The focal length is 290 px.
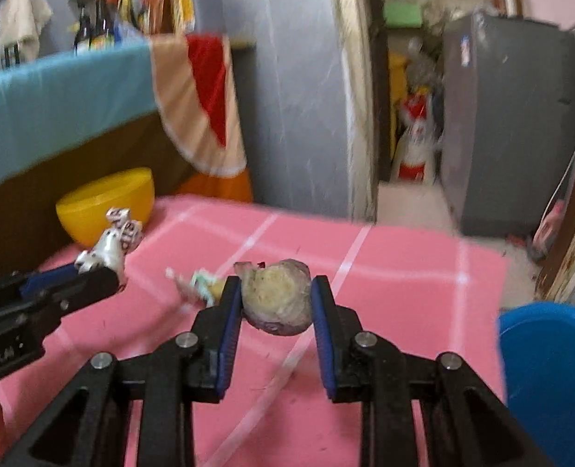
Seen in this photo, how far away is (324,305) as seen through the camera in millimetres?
98

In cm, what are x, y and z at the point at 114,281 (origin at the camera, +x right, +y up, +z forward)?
(-9.7, -2.8, 13.8)

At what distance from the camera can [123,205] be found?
0.275 m

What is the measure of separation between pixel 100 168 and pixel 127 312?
239 millimetres

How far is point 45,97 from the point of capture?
0.669 feet

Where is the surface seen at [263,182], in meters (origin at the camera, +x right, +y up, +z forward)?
(-0.065, 0.140, 0.774)

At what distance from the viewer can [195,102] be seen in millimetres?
440

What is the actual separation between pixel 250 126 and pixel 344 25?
1.145 feet

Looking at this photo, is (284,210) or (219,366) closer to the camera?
(219,366)

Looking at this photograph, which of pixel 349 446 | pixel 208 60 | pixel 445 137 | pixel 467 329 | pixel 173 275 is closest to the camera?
pixel 349 446

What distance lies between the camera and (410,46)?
1158 mm

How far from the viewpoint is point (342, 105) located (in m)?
0.582

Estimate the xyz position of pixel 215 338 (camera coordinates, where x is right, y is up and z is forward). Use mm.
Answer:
(-21, -32, 80)

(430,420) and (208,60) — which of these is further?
(208,60)

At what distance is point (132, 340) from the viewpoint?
0.640 ft

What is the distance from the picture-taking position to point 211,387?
0.064 meters

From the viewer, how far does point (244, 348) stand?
191 millimetres

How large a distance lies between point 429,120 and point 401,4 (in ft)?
2.631

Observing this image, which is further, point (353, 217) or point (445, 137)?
point (445, 137)

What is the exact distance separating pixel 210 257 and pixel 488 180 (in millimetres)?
1004

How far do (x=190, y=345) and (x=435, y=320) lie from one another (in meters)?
0.168

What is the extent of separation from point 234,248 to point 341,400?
0.780 feet

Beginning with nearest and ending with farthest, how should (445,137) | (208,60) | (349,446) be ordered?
1. (349,446)
2. (208,60)
3. (445,137)
